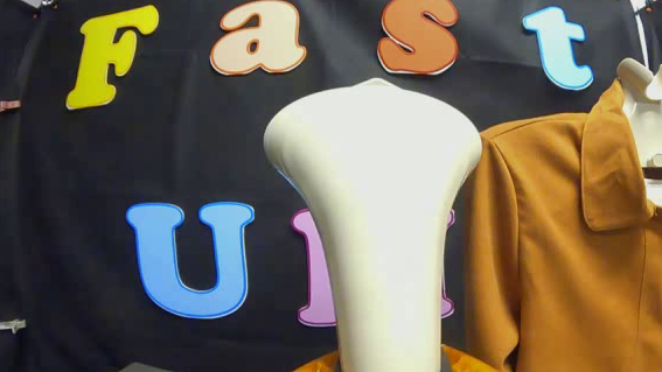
Q: Which sits further from the lens, the orange-brown button-up shirt at x=632, y=275 or the white garment steamer at x=377, y=240?
A: The farther one is the orange-brown button-up shirt.
Q: Which sits further from the lens, the spot at pixel x=578, y=352 or the spot at pixel x=86, y=245?
A: The farther one is the spot at pixel x=86, y=245.
Q: Which sits further from the lens, the spot at pixel x=594, y=1 or the spot at pixel x=598, y=266?
A: The farther one is the spot at pixel x=594, y=1.
Q: Quick one: depth of the spot at pixel x=122, y=234? Report lengths in cm.
A: About 83.7 centimetres from the camera.
Q: How far into the scene is the spot at pixel x=521, y=84, counting from the camera? Report lengths in cm.
A: Somewhere near 84.0 centimetres.
Q: How far does the camera sit from the spot at pixel x=160, y=142? Report lengths in cm.
A: Its depth is about 85.0 centimetres.
Q: Please give distance of the white garment steamer at x=377, y=240 from the orange-brown button-up shirt at x=632, y=275. Report lengths in cm.
A: Close to 30.7 centimetres.
